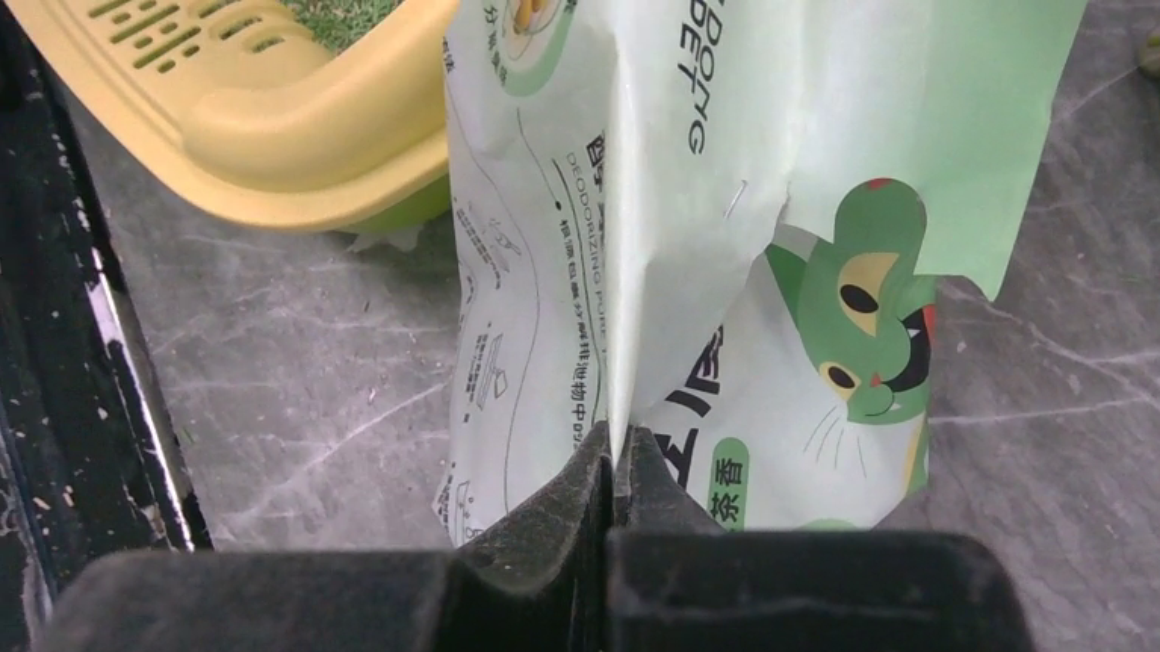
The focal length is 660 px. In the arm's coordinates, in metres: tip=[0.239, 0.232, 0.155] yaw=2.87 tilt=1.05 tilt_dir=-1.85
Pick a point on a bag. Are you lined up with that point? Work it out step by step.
Bag: at (787, 147)
Spot straight below the gripper: (632, 461)
Error right in the picture ≈ 0.036 m
Error up in the picture ≈ 0.067 m
Picture right, in the arm's axes = (cos(yaw), sin(yaw)) = (cos(2.87), sin(2.87)) = (-0.963, 0.268)
Picture up, in the arm's axes = (-sin(yaw), cos(yaw)) = (-0.268, -0.963)
Move = error right × picture right + error up × picture up = 0.036 × (-0.963, 0.268) + 0.067 × (-0.268, -0.963) = (-0.053, -0.055) m
Target = tip + move = (0.239, 0.232) + (-0.053, -0.055) = (0.186, 0.177) m
Distance to move = √((-0.053)² + (-0.055)²) = 0.076 m
Lined up (within 0.02 m)? 0.076 ≥ 0.02, so no
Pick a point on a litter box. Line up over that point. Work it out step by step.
Litter box: at (288, 132)
Spot straight below the gripper: (632, 461)
Error right in the picture ≈ -0.114 m
Error up in the picture ≈ 0.104 m
Picture right, in the arm's axes = (cos(yaw), sin(yaw)) = (cos(2.87), sin(2.87)) = (-0.963, 0.268)
Picture up, in the arm's axes = (-sin(yaw), cos(yaw)) = (-0.268, -0.963)
Move = error right × picture right + error up × picture up = -0.114 × (-0.963, 0.268) + 0.104 × (-0.268, -0.963) = (0.082, -0.131) m
Target = tip + move = (0.239, 0.232) + (0.082, -0.131) = (0.321, 0.101) m
Distance to move = √(0.082² + (-0.131)²) = 0.155 m
Lined up to begin with (within 0.02 m)? 0.155 ≥ 0.02, so no
